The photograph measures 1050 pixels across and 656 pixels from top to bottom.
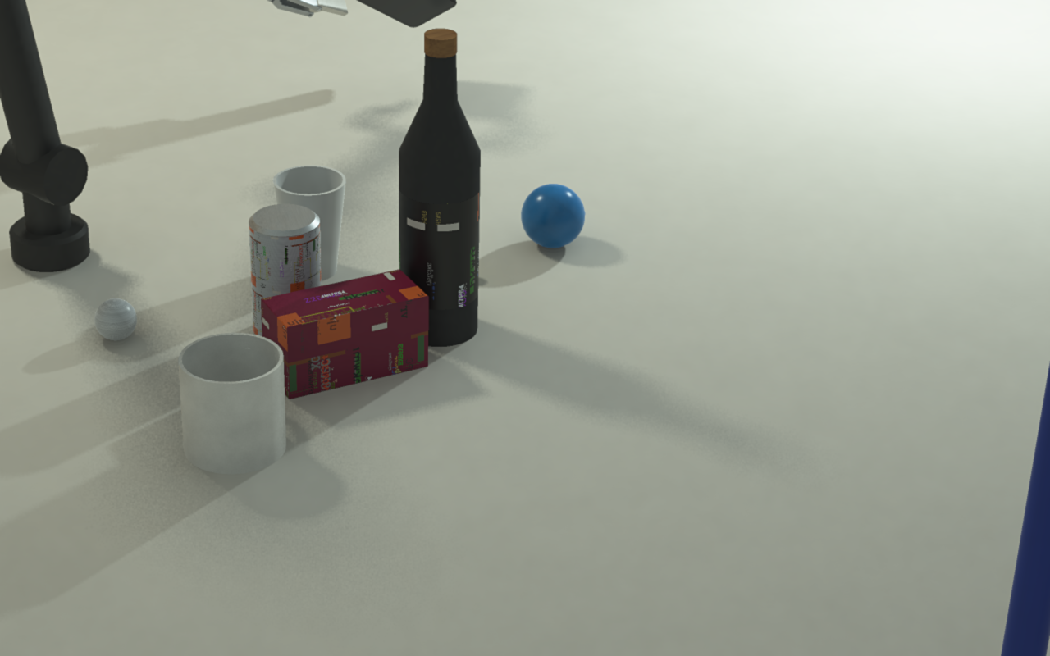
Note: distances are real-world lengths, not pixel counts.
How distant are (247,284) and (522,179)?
38.6 centimetres

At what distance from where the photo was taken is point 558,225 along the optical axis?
2.16 metres

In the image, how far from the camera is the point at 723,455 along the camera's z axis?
1851 millimetres

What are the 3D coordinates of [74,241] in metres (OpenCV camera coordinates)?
(-0.452, -0.087, 2.119)

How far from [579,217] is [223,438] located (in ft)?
1.77

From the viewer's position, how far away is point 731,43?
107.99 inches

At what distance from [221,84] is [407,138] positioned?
2.294 feet

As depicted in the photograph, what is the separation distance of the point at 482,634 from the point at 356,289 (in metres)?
0.45

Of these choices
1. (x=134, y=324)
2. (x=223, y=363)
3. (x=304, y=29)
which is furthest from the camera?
(x=304, y=29)

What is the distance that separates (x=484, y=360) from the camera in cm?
198.9

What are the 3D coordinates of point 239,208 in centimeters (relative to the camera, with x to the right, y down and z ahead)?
(-30.6, -12.8, 226.6)

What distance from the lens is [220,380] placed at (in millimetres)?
1854

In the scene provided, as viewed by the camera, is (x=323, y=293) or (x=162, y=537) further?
(x=323, y=293)

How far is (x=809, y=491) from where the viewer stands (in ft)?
5.92

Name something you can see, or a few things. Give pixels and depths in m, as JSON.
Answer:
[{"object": "can", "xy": [282, 253], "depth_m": 1.951}]

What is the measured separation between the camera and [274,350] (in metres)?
1.82

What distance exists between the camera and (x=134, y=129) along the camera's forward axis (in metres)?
2.44
